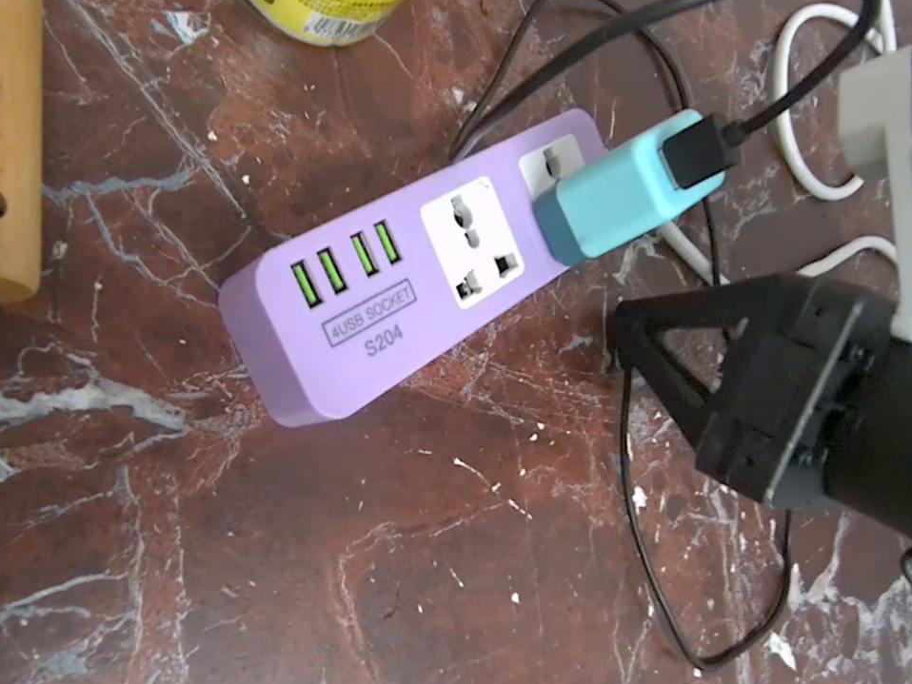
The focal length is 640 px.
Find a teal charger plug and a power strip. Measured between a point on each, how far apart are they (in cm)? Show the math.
Teal charger plug: at (623, 197), depth ≈ 19.7 cm
Power strip: at (356, 300), depth ≈ 18.6 cm
Difference across the image ≈ 8.7 cm
Depth difference = 19.7 - 18.6 = 1.1 cm
Distance = sqrt(difference across the image^2 + depth difference^2) = sqrt(8.7^2 + 1.1^2) = 8.8 cm
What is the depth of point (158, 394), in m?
0.185
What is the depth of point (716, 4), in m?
0.362
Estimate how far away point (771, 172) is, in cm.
37.6
